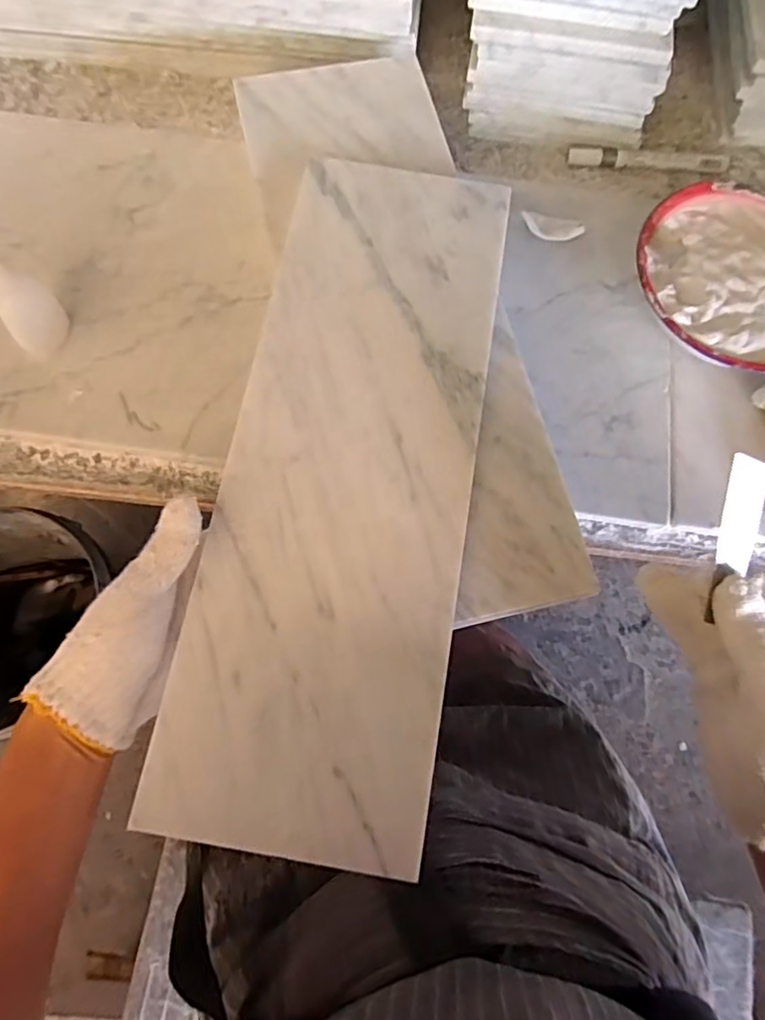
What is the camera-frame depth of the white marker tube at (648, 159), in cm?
54.7
